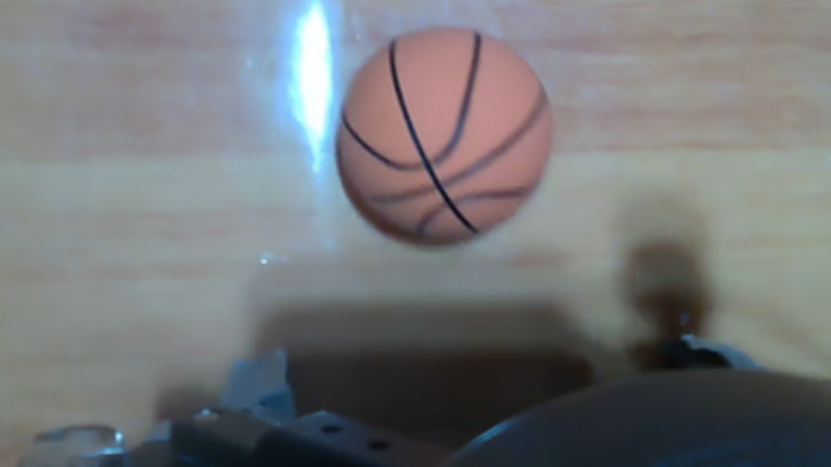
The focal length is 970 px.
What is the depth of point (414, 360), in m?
0.306
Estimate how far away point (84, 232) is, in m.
0.308
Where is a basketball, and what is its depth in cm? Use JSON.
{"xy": [446, 129], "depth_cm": 25.1}
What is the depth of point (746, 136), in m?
0.308
